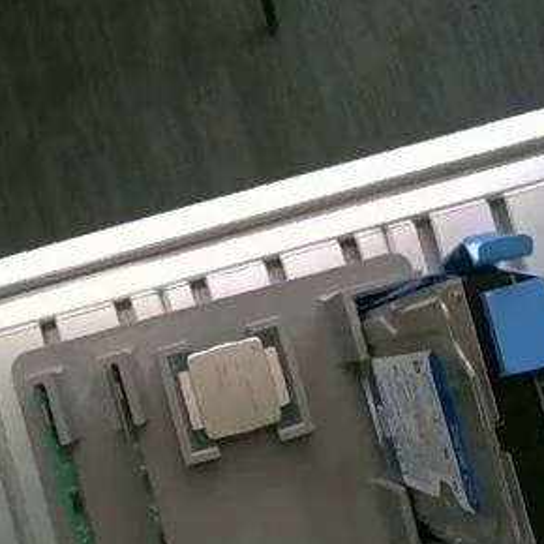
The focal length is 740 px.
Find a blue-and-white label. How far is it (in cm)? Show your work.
Pixel: (415, 404)
Edges: (401, 355), (436, 495)
Size in the image = √((436 - 401)² + (495 - 355)²) = 144 px
Real size ≈ 5.9 cm
Distance from the camera = focal length × real size / size in the image = 740 × 5.9 / 144 = 30.3 cm
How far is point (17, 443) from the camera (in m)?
0.377
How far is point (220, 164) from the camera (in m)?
1.229
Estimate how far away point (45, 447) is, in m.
0.351
